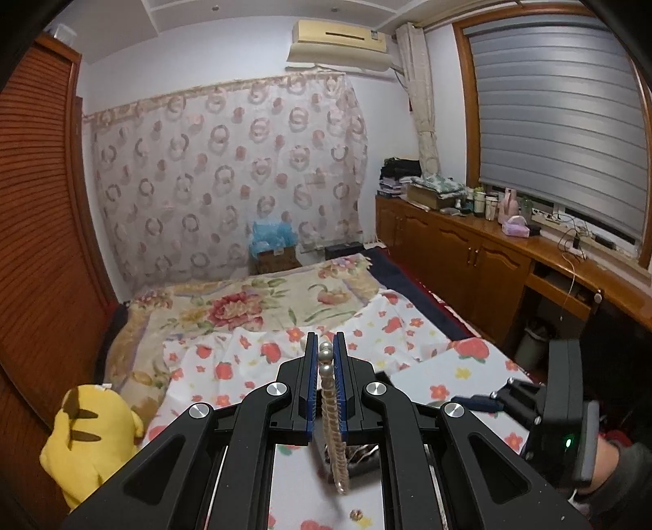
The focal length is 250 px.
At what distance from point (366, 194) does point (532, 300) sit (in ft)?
5.388

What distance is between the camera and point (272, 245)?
6.340ft

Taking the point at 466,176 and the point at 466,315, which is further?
the point at 466,176

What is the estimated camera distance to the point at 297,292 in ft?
3.978

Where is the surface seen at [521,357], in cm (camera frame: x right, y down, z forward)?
(127.5, 58.4, 118.5)

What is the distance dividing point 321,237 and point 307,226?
165 mm

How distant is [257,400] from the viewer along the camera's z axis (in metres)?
0.064

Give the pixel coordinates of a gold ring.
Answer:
[357,515]

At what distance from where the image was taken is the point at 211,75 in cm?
138.9

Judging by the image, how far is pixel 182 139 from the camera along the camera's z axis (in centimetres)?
149.9

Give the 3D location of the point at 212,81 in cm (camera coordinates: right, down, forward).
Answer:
(-87.4, -143.6, 141.2)

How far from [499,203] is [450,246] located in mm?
471

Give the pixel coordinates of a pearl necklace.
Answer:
(334,419)

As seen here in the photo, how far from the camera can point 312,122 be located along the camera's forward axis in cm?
180.5

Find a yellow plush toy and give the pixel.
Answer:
[89,435]

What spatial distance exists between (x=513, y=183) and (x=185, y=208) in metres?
2.442

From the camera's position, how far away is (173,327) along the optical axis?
3.090ft

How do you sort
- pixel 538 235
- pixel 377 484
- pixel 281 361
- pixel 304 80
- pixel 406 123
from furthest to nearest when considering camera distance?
1. pixel 406 123
2. pixel 304 80
3. pixel 538 235
4. pixel 281 361
5. pixel 377 484

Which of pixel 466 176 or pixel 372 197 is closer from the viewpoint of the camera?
pixel 466 176

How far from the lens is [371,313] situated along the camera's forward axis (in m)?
0.962
